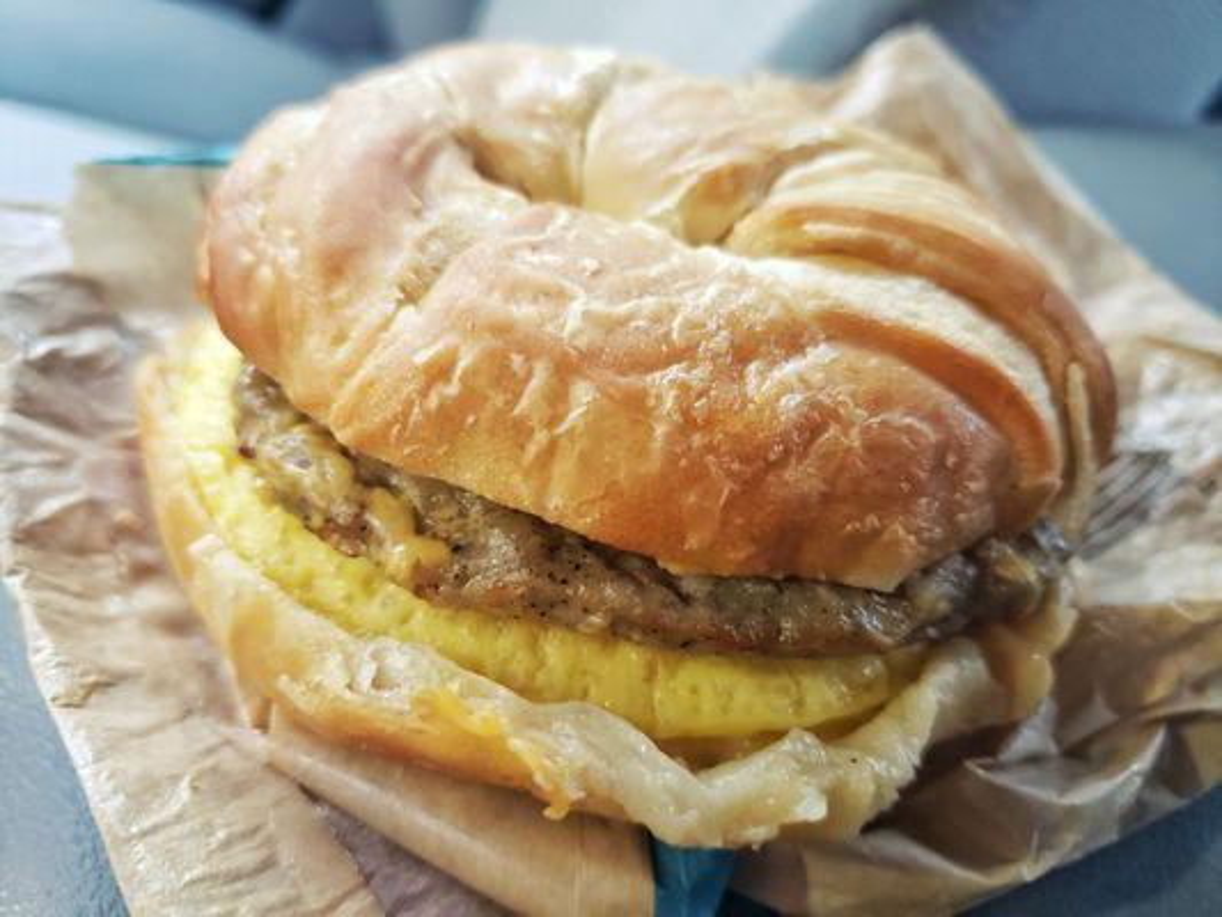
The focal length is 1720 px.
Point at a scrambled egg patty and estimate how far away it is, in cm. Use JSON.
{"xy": [505, 640], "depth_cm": 20.4}
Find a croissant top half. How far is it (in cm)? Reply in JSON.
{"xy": [654, 315], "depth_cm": 19.6}
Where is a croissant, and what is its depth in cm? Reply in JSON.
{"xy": [622, 436], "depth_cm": 19.2}
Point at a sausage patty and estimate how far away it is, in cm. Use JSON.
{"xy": [599, 571], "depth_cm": 20.3}
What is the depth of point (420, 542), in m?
0.20
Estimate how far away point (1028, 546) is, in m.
0.22
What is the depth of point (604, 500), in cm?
19.2
